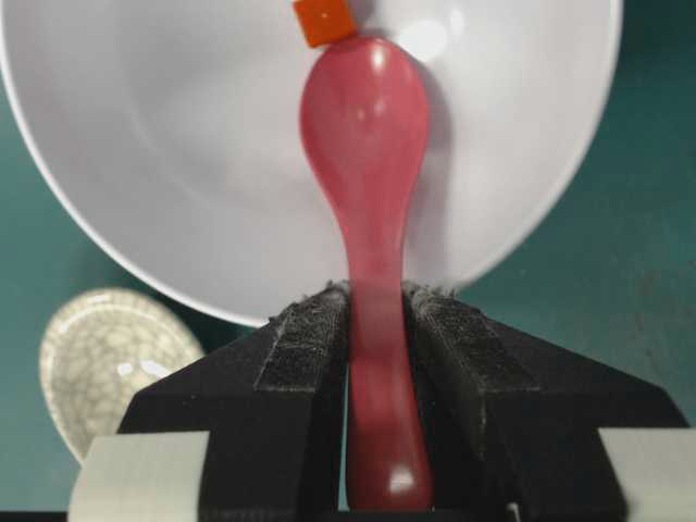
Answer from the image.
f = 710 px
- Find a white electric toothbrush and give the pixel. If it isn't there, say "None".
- None
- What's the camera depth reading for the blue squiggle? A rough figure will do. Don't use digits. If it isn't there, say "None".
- None
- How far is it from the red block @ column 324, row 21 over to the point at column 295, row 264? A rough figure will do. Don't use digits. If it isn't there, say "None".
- seventy-one millimetres
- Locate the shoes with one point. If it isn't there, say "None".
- None
